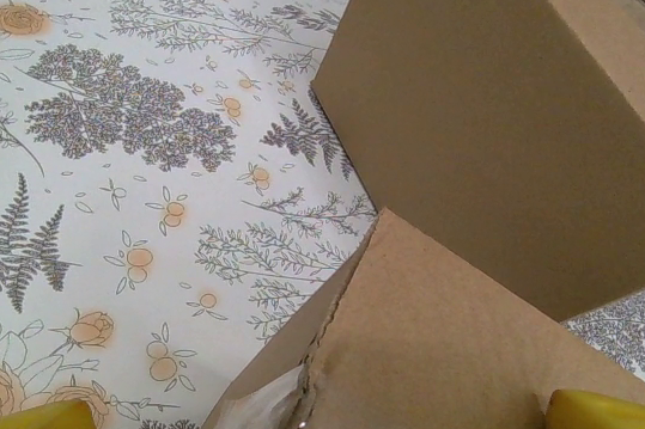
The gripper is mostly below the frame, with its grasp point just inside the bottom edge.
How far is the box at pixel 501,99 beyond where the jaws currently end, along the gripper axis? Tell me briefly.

Still 155 millimetres.

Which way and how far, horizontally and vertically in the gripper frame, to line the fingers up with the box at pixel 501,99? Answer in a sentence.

The gripper should go 89 millimetres to the right and 40 millimetres up.

